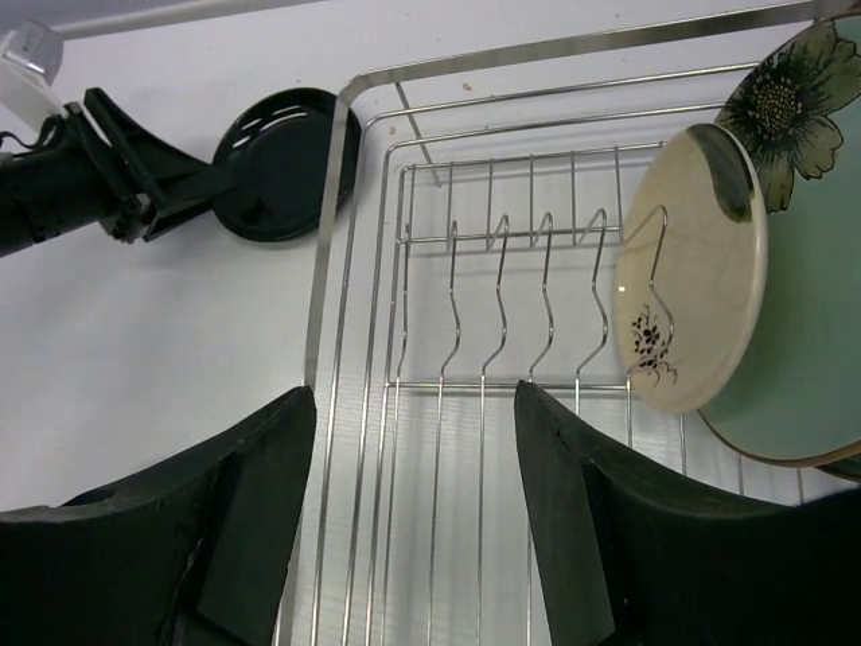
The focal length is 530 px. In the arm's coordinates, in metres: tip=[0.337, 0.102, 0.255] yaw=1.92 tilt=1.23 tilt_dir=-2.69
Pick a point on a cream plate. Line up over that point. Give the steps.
Cream plate: at (682, 337)
Spot straight below the gripper: (525, 463)
Offset right in the picture ≈ 0.095 m
Offset up in the picture ≈ 0.051 m
Picture right, in the arm's axes = (cos(yaw), sin(yaw)) = (cos(1.92), sin(1.92)) = (-0.342, 0.940)
Picture up, in the arm's axes = (-sin(yaw), cos(yaw)) = (-0.940, -0.342)
Move = offset right * picture right + offset up * picture up = 0.095 * (-0.342, 0.940) + 0.051 * (-0.940, -0.342) = (-0.080, 0.072) m
Goal = tip + move = (0.337, 0.102) + (-0.080, 0.072) = (0.257, 0.174) m
Distance to move = sqrt((-0.080)^2 + 0.072^2) = 0.108 m
Lined up to begin with (within 0.02 m)? 0.108 >= 0.02, so no
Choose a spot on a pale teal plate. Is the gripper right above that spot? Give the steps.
Pale teal plate: at (787, 409)
Spot straight below the gripper: (525, 463)
Offset right in the picture ≈ 0.127 m
Offset up in the picture ≈ 0.008 m
Picture right, in the arm's axes = (cos(yaw), sin(yaw)) = (cos(1.92), sin(1.92)) = (-0.342, 0.940)
Picture up, in the arm's axes = (-sin(yaw), cos(yaw)) = (-0.940, -0.342)
Move = offset right * picture right + offset up * picture up = 0.127 * (-0.342, 0.940) + 0.008 * (-0.940, -0.342) = (-0.051, 0.117) m
Goal = tip + move = (0.337, 0.102) + (-0.051, 0.117) = (0.286, 0.219) m
Distance to move = sqrt((-0.051)^2 + 0.117^2) = 0.128 m
Lined up (within 0.02 m)? 0.128 >= 0.02, so no
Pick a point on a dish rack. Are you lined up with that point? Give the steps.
Dish rack: at (464, 268)
Spot straight below the gripper: (525, 463)
Offset right in the picture ≈ -0.035 m
Offset up in the picture ≈ 0.145 m
Picture right, in the arm's axes = (cos(yaw), sin(yaw)) = (cos(1.92), sin(1.92)) = (-0.342, 0.940)
Picture up, in the arm's axes = (-sin(yaw), cos(yaw)) = (-0.940, -0.342)
Move = offset right * picture right + offset up * picture up = -0.035 * (-0.342, 0.940) + 0.145 * (-0.940, -0.342) = (-0.124, -0.082) m
Goal = tip + move = (0.337, 0.102) + (-0.124, -0.082) = (0.213, 0.020) m
Distance to move = sqrt((-0.124)^2 + (-0.082)^2) = 0.149 m
Lined up (within 0.02 m)? 0.149 >= 0.02, so no
